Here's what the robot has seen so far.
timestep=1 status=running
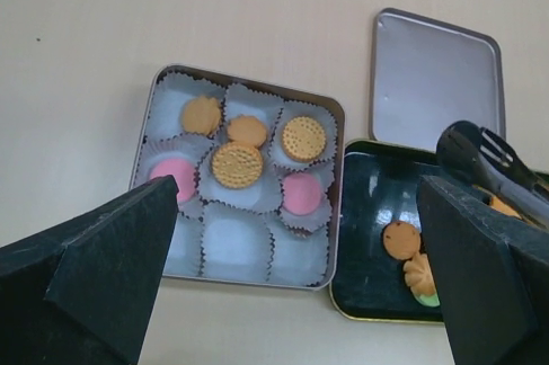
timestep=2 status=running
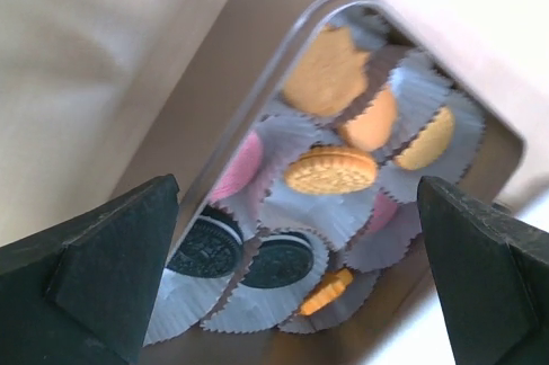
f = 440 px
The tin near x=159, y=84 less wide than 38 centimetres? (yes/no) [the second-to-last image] yes
